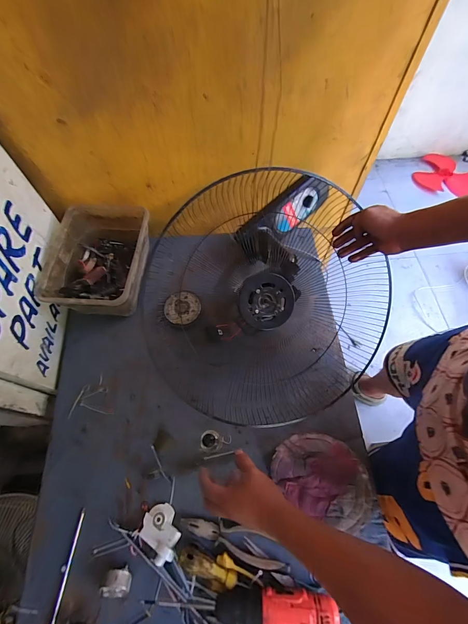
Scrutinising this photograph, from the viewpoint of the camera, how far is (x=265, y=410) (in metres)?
0.621

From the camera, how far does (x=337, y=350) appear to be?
2.220 ft

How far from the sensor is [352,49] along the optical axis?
604mm

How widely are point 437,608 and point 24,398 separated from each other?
2.340 ft

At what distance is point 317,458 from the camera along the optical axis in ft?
1.941

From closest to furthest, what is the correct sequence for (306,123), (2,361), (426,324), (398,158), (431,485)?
(431,485), (2,361), (306,123), (426,324), (398,158)

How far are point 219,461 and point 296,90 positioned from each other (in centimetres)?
80.4

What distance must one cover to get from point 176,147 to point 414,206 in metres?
1.624

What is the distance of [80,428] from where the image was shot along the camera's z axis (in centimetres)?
63.5

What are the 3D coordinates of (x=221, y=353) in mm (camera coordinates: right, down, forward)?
(-28, 94, 681)

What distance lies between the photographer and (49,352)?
0.667 metres

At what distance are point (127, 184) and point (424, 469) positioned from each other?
0.872m

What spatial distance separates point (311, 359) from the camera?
26.37 inches

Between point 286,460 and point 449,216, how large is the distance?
20.04 inches

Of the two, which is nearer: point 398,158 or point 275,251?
point 275,251

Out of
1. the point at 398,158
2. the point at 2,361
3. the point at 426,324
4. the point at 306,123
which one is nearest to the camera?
the point at 2,361

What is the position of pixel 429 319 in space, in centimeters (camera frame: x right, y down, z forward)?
(94.7, 3.6, 144.0)

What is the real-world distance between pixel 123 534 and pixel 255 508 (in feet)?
0.910

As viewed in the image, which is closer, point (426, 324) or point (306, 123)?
point (306, 123)

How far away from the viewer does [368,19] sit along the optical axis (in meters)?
0.567

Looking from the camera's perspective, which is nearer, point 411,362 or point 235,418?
point 235,418

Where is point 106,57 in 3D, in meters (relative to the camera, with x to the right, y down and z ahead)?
(-0.230, -0.457, 0.535)

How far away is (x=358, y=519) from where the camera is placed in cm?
54.9
